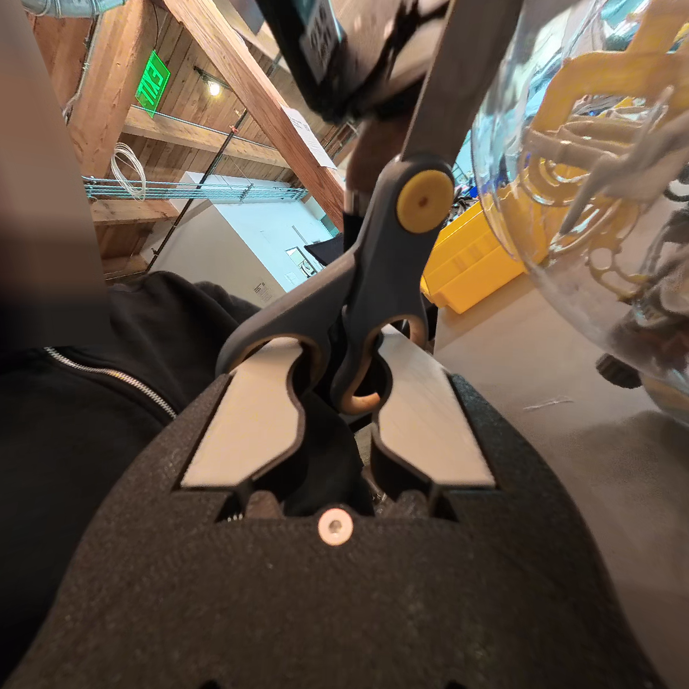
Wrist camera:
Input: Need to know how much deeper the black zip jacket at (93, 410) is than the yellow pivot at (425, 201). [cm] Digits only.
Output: 14.4
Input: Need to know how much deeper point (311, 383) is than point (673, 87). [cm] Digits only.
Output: 5.2
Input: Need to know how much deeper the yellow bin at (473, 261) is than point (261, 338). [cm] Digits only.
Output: 29.2
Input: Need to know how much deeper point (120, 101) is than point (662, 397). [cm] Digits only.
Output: 196.5
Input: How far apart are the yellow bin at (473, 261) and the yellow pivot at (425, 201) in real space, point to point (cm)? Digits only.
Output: 35.4
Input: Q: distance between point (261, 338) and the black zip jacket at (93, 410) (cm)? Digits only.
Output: 21.4
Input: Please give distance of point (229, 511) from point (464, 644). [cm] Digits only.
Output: 4.5
